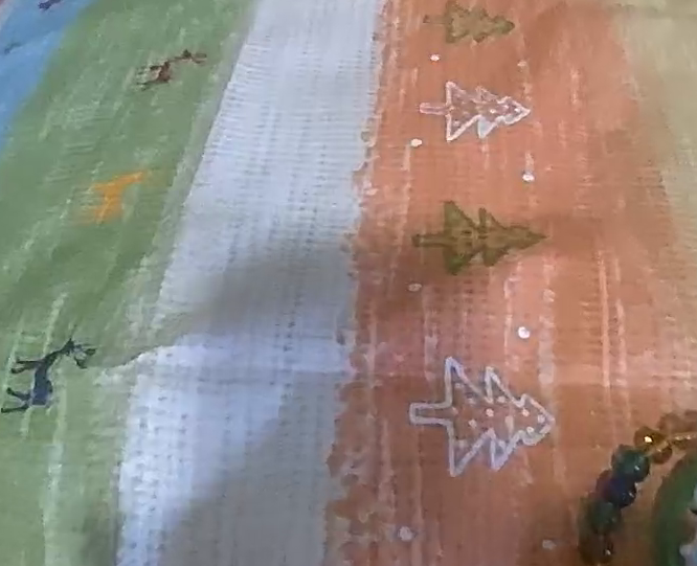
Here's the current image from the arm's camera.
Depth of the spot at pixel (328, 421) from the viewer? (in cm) 18.3 cm
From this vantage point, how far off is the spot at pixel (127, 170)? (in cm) 25.7 cm
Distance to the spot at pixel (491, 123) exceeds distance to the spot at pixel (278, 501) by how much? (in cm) 8.1 cm
